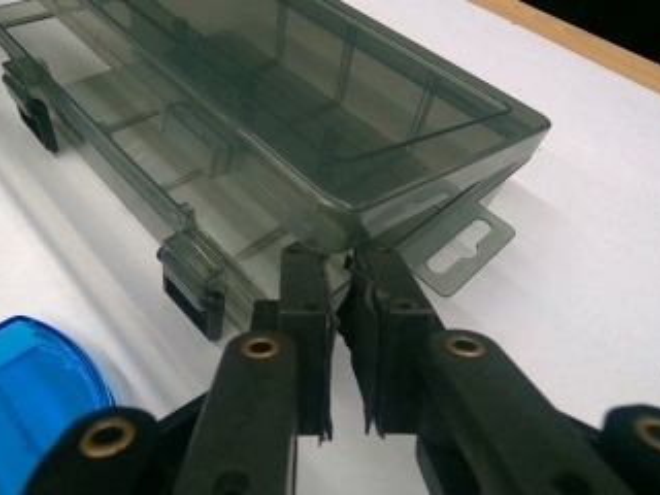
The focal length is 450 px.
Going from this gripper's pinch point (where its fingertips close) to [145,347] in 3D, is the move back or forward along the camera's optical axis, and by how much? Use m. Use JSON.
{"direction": "forward", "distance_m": 0.031}

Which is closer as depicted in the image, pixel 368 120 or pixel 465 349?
pixel 465 349

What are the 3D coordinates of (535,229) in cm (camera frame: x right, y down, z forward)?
(9.1, -0.8, 20.7)

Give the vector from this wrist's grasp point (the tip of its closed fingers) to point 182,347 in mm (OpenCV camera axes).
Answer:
(-50, 27, 33)

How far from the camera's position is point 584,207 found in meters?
0.222

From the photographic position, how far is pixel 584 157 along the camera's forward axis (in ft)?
0.811

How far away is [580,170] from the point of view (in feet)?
0.787

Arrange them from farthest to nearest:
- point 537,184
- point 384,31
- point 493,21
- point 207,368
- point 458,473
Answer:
point 493,21
point 537,184
point 384,31
point 207,368
point 458,473

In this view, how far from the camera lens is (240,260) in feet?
0.555

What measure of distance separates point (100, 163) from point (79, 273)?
42 mm

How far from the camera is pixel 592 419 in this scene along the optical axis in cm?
15.4

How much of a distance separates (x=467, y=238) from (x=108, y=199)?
0.461ft

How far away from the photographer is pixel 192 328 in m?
0.150

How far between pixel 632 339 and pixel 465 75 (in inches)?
4.78

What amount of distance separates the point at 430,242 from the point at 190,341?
3.30 inches

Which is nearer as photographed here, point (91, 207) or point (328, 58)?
point (91, 207)

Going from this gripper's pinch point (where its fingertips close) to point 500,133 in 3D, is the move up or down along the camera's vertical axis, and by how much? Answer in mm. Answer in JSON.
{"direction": "up", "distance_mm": 50}

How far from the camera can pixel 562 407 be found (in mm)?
155

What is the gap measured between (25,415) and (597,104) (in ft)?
1.075

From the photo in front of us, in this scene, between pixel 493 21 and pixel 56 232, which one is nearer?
pixel 56 232

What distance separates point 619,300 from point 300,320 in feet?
0.548

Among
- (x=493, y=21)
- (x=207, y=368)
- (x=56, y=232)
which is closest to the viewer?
(x=207, y=368)

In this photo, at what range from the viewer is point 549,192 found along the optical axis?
224 millimetres

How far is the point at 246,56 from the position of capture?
0.248 m

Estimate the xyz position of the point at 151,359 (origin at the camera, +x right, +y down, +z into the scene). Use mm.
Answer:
(-58, 36, 141)

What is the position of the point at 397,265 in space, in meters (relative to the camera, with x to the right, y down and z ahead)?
(0.013, 0.004, 0.091)

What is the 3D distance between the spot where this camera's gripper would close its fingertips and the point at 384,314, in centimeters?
3.7
